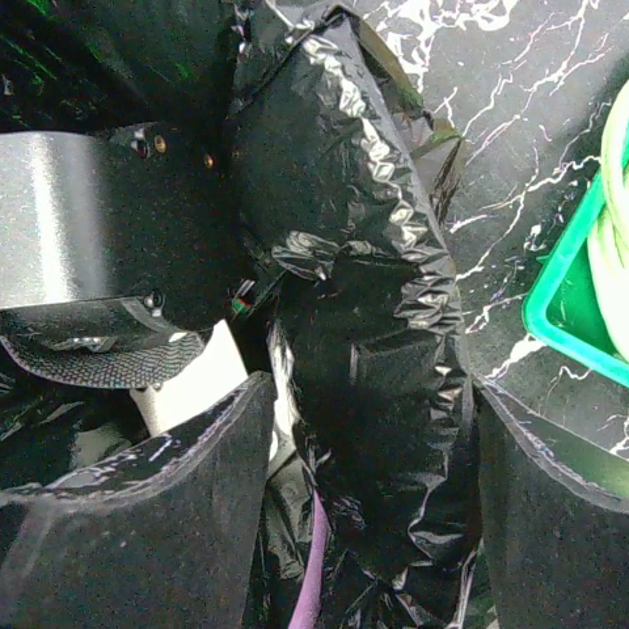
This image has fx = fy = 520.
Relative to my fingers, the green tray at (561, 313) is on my right.
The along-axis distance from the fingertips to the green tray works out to 15.8 cm.
